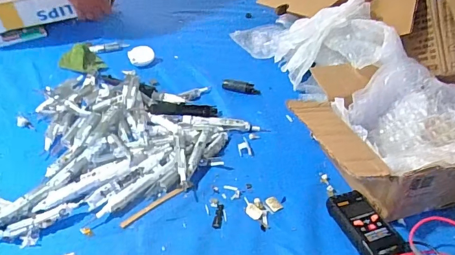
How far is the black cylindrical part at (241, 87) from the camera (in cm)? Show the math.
Endpoints: (221, 84), (260, 91)
Physical span: about 8.7 cm
Apparent span = sqrt((260 - 221)^2 + (91 - 84)^2) = 40 px
Focal length: about 390 px
Depth = focal length * physical span / apparent span = 390 * 8.7 / 40 = 84.8 cm
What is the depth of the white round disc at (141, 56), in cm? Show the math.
Endpoints: (127, 55), (155, 55)
Physical span: about 6.7 cm
Apparent span = 155 - 127 = 28 px
Depth = focal length * physical span / apparent span = 390 * 6.7 / 28 = 93.3 cm
